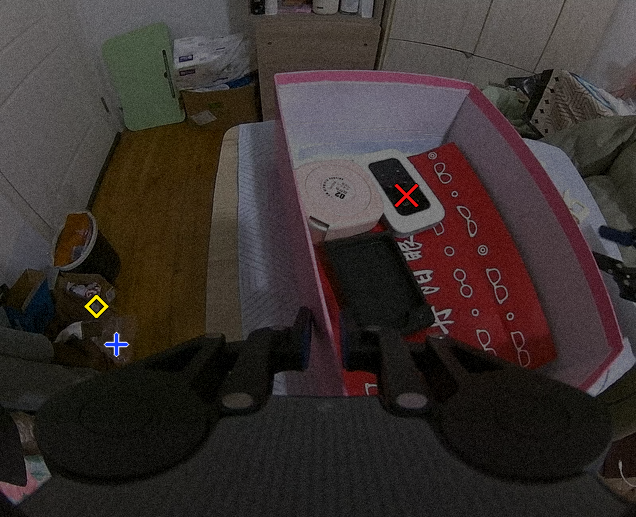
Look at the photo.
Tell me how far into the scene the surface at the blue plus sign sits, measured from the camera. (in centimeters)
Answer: ~80.1 centimeters
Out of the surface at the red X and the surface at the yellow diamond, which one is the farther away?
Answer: the surface at the yellow diamond
